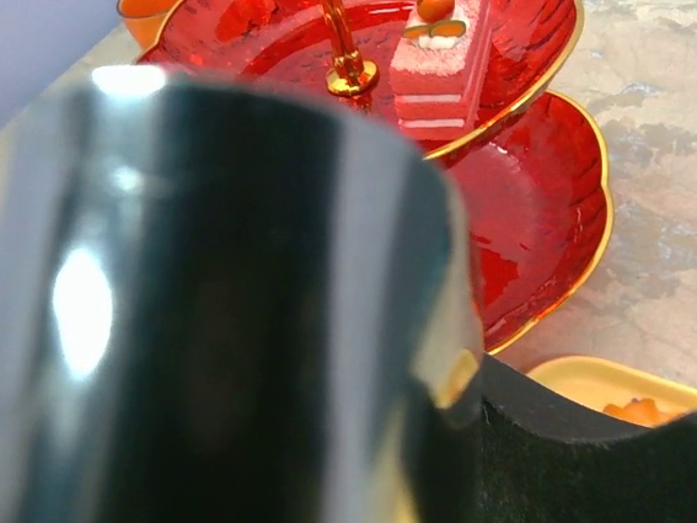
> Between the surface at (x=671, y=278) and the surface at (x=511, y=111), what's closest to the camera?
the surface at (x=511, y=111)
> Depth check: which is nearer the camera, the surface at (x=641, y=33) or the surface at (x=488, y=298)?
the surface at (x=488, y=298)
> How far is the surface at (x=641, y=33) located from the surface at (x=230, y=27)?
around 29.9 centimetres
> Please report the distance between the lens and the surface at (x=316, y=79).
around 26.1 centimetres
